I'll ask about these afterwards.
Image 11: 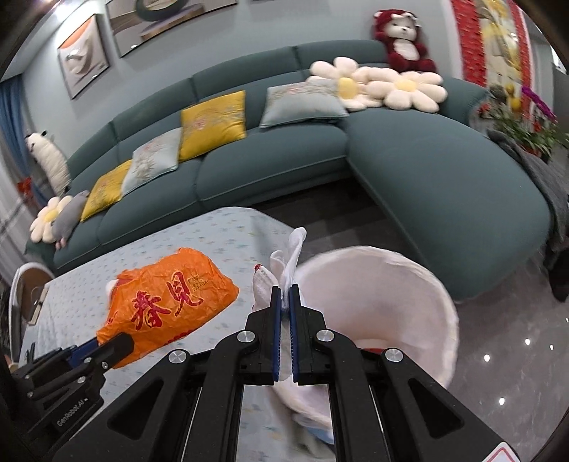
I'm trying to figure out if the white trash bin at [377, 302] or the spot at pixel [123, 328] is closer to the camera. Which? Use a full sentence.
Of the white trash bin at [377, 302] and the spot at pixel [123, 328], the one in front from the camera's view is the spot at pixel [123, 328].
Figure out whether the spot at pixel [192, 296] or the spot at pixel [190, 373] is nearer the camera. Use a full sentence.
Out of the spot at pixel [190, 373] and the spot at pixel [192, 296], closest to the camera is the spot at pixel [190, 373].
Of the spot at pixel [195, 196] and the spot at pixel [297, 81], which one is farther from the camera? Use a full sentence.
Comparing the spot at pixel [297, 81] with the spot at pixel [195, 196], the object at greater depth is the spot at pixel [297, 81].
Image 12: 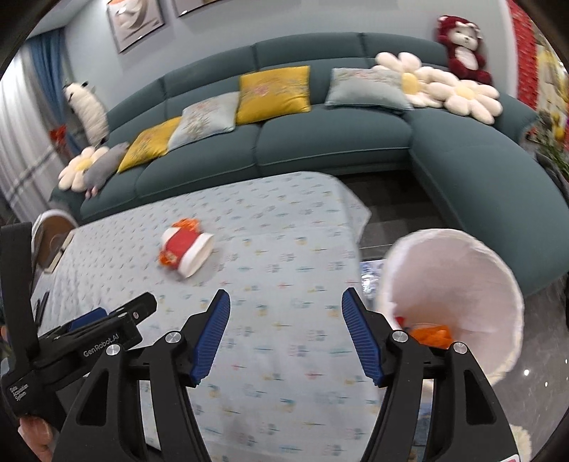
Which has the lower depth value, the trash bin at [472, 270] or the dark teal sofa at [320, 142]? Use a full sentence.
Looking at the trash bin at [472, 270] and the dark teal sofa at [320, 142], the camera sits closer to the trash bin.
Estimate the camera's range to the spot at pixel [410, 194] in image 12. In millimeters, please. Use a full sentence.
The distance from the camera to the spot at pixel [410, 194] in image 12 is 1027 millimetres.
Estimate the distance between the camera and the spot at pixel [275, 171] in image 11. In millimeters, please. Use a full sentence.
The scene depth at the spot at pixel [275, 171] in image 11 is 888 millimetres.
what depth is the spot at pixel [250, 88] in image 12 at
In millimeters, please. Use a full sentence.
Relative to the camera, the spot at pixel [250, 88] in image 12 sits at a depth of 1031 millimetres.
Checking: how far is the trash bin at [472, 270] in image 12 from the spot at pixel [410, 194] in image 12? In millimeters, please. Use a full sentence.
In the real scene, the trash bin at [472, 270] in image 12 and the spot at pixel [410, 194] in image 12 are separated by 875 millimetres, point to point.
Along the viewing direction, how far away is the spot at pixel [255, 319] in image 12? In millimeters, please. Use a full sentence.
Measured from the camera, the spot at pixel [255, 319] in image 12 is 286 millimetres away.
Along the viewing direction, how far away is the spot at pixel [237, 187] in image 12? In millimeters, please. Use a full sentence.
From the lens, the spot at pixel [237, 187] in image 12 is about 536 millimetres away.
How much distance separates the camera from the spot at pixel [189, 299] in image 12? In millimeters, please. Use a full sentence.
The camera sees the spot at pixel [189, 299] in image 12 at a depth of 328 millimetres.
